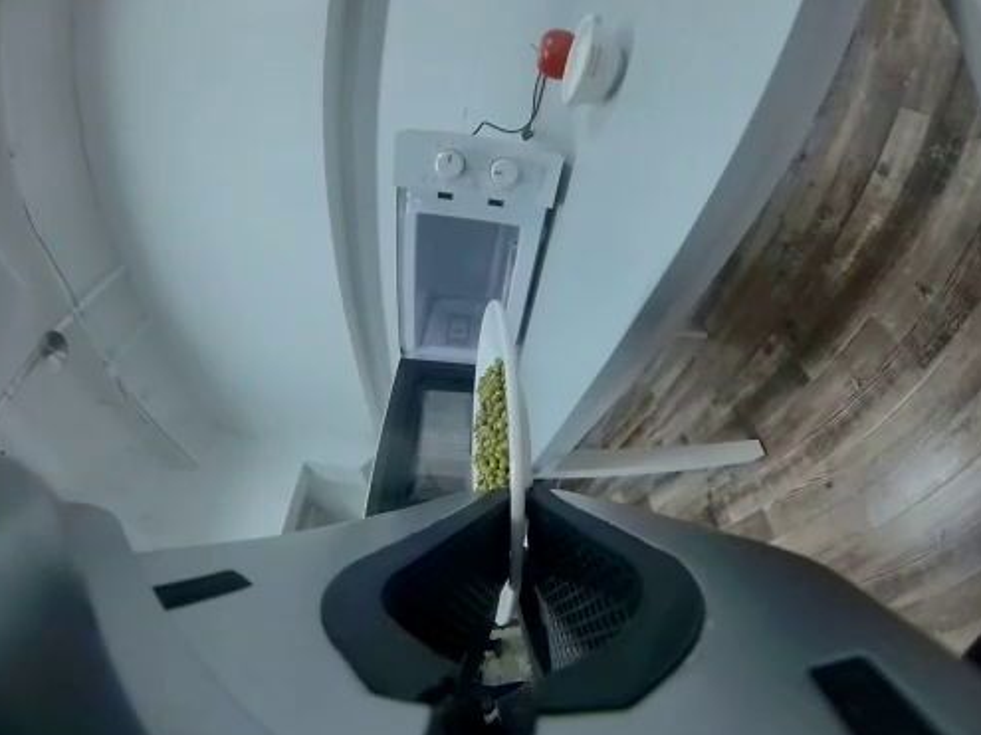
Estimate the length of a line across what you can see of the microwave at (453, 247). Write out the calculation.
Real size ≈ 23.4 cm
Edges: (399, 243), (537, 254)
Size in pixels = √((537 − 399)² + (254 − 243)²) = 138 px
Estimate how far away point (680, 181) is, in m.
0.170
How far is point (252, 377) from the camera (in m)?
1.619
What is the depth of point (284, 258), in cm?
114.1
